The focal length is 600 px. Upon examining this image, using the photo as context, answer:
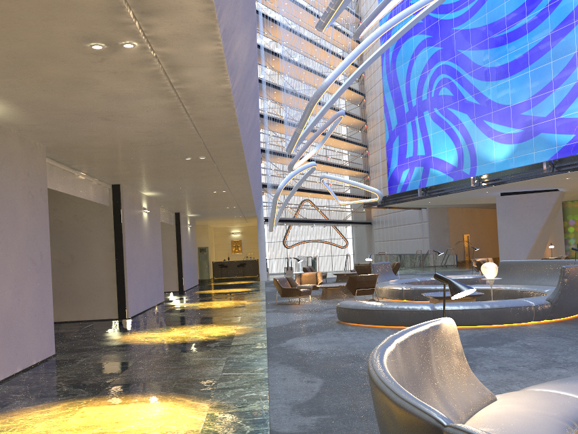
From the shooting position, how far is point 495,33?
31045mm

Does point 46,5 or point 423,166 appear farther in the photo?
point 423,166

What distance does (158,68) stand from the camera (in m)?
6.25

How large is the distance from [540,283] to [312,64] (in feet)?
135

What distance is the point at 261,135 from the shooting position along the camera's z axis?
44551 millimetres

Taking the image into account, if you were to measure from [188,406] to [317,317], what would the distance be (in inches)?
293

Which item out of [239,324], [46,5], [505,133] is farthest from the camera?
[505,133]

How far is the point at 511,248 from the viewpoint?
3305 cm

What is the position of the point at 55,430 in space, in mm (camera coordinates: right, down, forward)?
(-2104, 1929, 5296)

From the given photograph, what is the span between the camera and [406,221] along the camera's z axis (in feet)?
167

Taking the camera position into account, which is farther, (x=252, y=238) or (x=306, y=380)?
(x=252, y=238)

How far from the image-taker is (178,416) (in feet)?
18.3

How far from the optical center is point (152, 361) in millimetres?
8719

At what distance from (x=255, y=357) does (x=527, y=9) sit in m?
26.2

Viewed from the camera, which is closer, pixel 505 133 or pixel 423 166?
pixel 505 133

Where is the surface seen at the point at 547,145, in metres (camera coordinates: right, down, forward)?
(11.79, -3.24, 27.81)

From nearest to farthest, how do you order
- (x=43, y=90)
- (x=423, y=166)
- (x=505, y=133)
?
(x=43, y=90) < (x=505, y=133) < (x=423, y=166)

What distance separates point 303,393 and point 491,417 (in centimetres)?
287

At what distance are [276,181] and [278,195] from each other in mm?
13655

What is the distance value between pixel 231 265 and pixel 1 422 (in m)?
32.8

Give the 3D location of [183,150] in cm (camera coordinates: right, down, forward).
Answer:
(-193, -122, 1104)

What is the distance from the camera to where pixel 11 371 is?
315 inches

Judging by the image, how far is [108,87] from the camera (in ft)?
22.3
